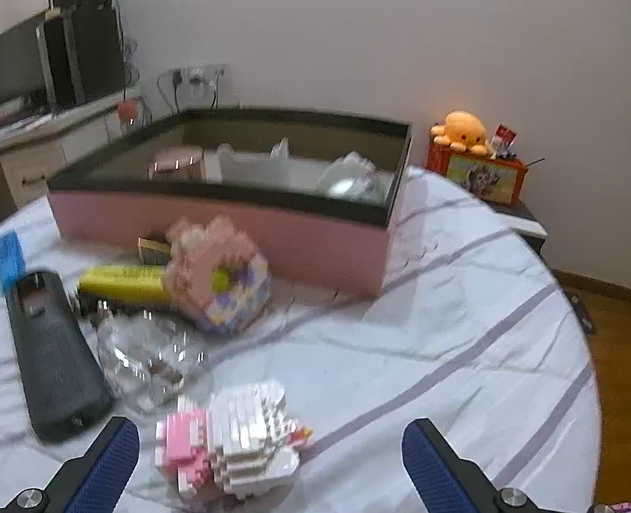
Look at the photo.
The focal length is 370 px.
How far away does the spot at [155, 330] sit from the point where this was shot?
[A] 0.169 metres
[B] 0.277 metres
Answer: [A]
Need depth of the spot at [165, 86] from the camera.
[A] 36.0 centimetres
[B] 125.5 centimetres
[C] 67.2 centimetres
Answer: [B]
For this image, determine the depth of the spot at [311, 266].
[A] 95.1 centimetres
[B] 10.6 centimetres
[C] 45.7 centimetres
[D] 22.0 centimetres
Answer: [D]
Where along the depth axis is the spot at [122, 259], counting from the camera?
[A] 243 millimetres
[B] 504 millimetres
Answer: [A]
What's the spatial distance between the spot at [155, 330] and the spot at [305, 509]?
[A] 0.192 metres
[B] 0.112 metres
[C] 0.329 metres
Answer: [B]
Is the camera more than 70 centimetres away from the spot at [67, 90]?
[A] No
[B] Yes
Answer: [B]
